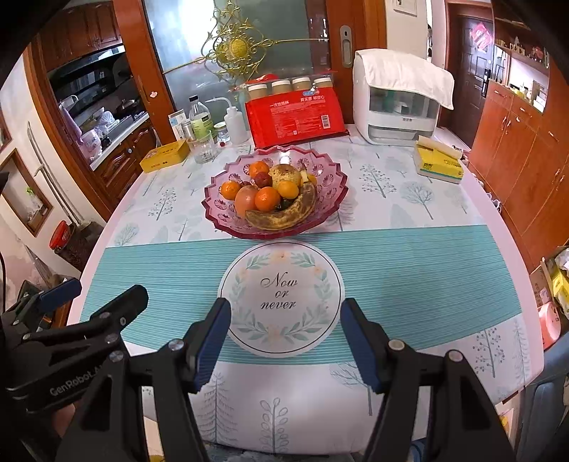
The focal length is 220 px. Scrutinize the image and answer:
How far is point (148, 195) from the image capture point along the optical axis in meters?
0.567

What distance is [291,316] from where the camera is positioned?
31.2 cm

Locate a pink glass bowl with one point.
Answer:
[213,210]

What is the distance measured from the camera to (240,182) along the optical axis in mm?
468

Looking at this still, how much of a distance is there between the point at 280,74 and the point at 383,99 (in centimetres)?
36.9

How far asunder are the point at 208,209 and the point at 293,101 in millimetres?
403

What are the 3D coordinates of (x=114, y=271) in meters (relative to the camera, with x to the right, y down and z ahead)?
(-0.413, 0.066, 0.404)

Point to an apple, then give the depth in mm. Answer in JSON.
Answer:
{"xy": [245, 198], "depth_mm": 391}

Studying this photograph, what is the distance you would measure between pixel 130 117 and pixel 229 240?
5.997 ft

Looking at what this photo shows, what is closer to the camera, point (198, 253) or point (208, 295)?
point (208, 295)

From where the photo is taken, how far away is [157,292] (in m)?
0.360

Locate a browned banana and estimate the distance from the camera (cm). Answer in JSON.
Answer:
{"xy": [280, 216], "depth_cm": 36.7}

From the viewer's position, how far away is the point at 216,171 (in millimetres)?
576

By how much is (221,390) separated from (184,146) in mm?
741

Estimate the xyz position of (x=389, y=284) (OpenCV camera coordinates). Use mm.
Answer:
(169, 65, 320)

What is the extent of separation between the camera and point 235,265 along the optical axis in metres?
0.379

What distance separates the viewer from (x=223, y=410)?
23.2cm

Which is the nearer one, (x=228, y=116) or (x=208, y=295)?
(x=208, y=295)

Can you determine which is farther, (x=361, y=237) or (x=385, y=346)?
(x=361, y=237)

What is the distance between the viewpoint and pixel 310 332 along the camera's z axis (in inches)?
11.58
